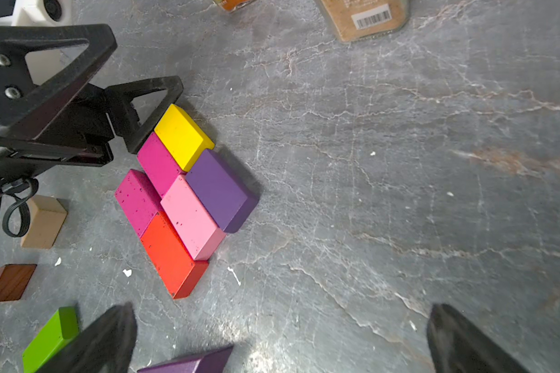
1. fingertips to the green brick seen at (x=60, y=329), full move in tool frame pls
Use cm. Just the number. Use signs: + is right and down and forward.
-19.6, +16.8, +10.9
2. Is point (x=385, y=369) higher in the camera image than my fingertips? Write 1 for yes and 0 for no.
0
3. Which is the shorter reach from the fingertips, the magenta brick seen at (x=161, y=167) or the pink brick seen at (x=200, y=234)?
pink brick
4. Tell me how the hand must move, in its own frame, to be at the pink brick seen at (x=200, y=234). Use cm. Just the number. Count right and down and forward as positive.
-6.0, +6.5, +10.8
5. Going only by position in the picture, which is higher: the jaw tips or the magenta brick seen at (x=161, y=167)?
the magenta brick seen at (x=161, y=167)
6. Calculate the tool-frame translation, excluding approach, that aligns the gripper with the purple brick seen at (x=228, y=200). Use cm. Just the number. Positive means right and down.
-3.9, +4.2
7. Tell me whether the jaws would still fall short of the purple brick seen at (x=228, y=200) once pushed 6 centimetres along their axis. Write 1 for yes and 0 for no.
1
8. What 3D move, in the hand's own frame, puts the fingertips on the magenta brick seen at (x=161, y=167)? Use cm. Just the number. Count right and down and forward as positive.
-10.6, +4.6, +16.5
